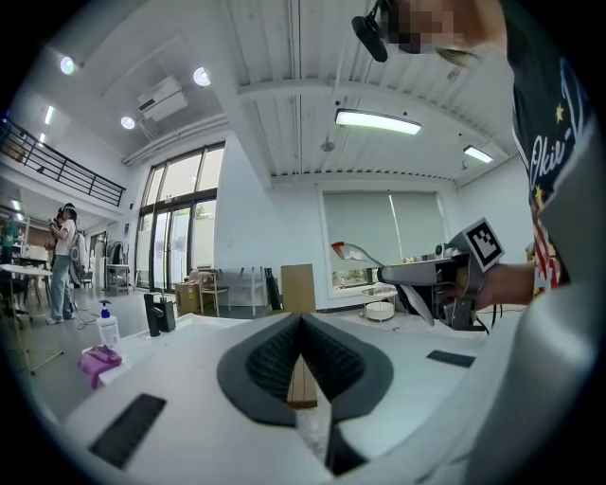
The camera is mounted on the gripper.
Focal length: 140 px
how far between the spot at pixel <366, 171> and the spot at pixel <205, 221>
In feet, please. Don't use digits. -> Thirteen feet
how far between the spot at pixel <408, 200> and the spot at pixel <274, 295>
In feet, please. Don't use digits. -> Thirteen feet
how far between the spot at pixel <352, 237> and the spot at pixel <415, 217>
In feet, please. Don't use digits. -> Six feet
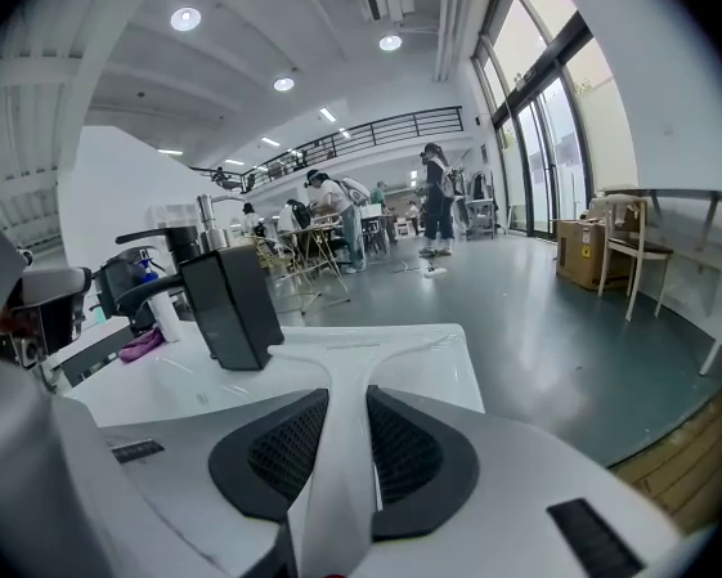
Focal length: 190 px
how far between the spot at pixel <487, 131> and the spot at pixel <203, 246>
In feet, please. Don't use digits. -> Eighteen feet
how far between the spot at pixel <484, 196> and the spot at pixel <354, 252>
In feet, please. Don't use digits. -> Eleven feet
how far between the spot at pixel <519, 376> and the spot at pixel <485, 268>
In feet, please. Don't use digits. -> Five feet
